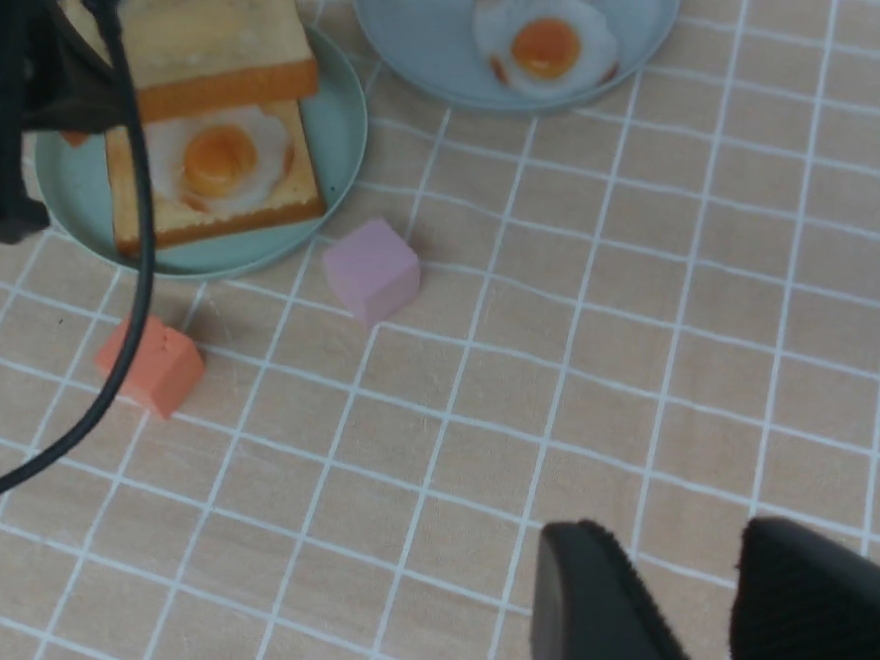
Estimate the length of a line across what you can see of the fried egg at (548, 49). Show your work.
Real span ≈ 7.8 cm
Endpoints: (479, 49), (618, 49)
Apparent span = 618 − 479 = 139 px
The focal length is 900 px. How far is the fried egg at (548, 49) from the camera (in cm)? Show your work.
Depth = focal length × real span / apparent span = 900 × 7.8 / 139 = 50.5 cm
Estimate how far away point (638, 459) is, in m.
0.423
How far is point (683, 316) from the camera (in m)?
0.450
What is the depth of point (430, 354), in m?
0.455
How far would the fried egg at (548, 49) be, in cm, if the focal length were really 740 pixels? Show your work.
Depth = focal length × real span / apparent span = 740 × 7.8 / 139 = 41.5 cm
